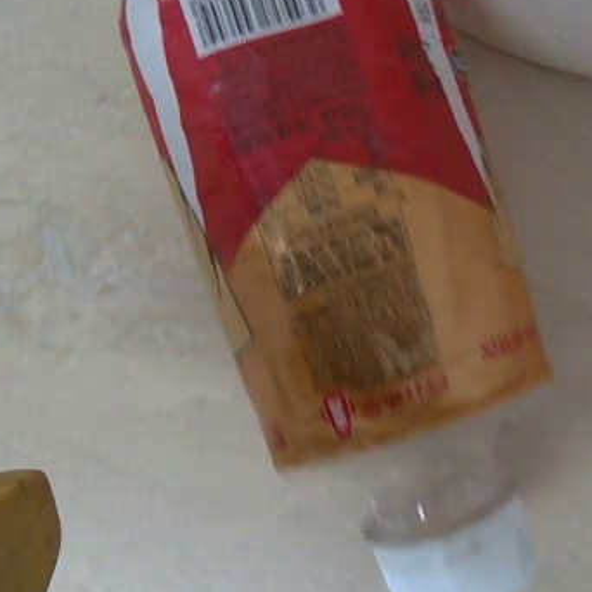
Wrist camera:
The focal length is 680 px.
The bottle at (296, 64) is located seventy millimetres from the end effector's fingertips.
